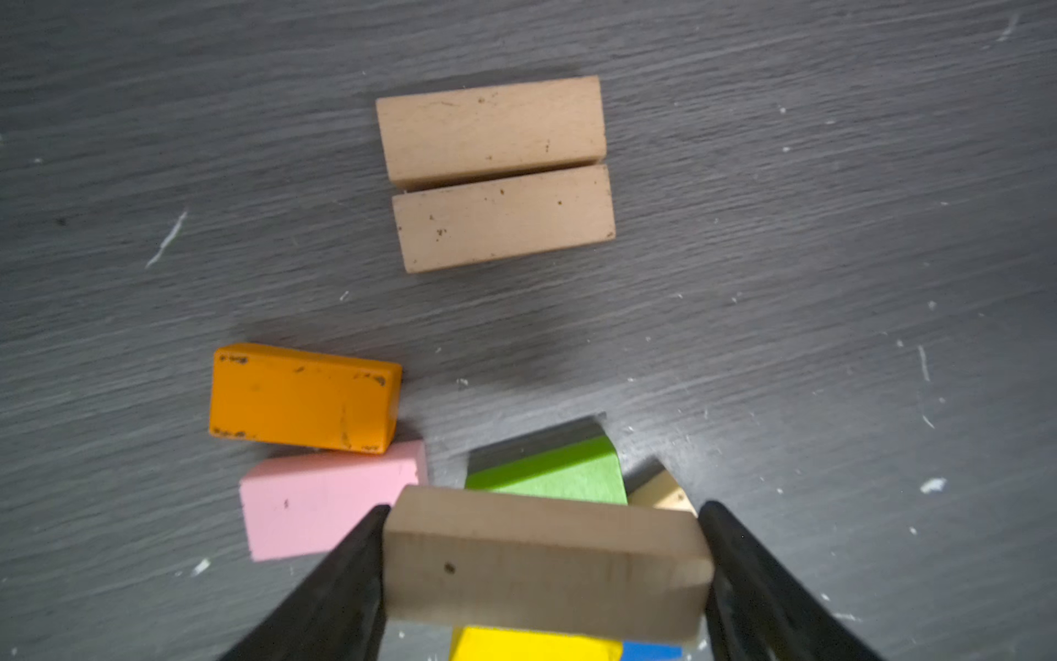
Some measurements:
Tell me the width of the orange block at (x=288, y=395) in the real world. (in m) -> Somewhere near 0.030 meters.
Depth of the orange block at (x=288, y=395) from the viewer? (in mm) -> Depth: 125 millimeters.
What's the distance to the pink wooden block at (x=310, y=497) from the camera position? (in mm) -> Roughly 129 millimeters from the viewpoint.
